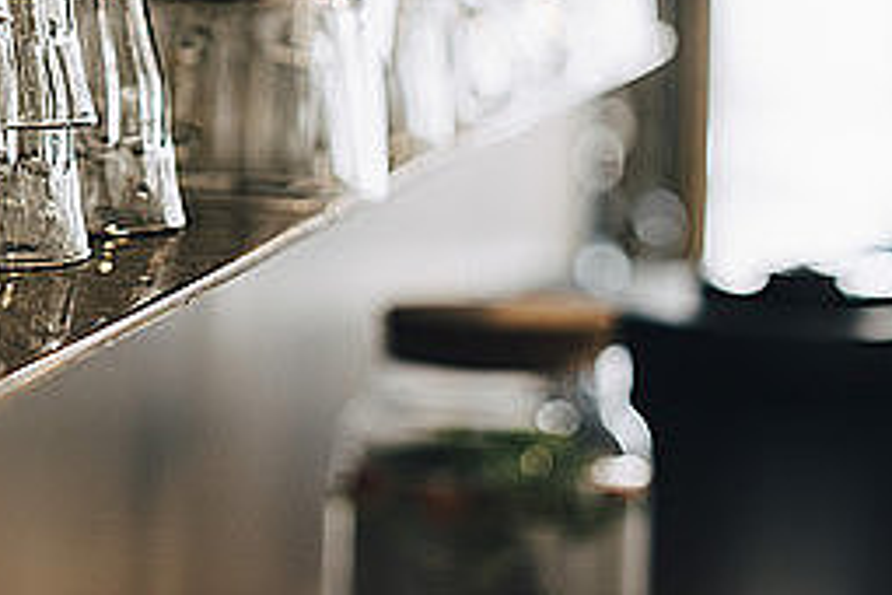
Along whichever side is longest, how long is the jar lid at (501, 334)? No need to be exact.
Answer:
0.1m
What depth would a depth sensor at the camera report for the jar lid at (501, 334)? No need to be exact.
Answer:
1.7m
